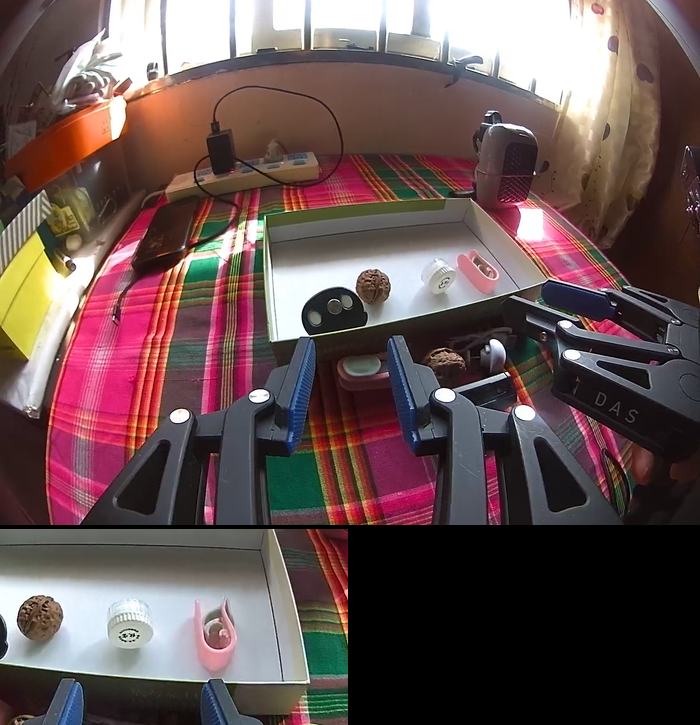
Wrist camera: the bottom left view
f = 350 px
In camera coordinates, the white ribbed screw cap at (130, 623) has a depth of eight inches.
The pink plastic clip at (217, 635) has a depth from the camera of eight inches.
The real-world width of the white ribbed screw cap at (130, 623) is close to one inch.
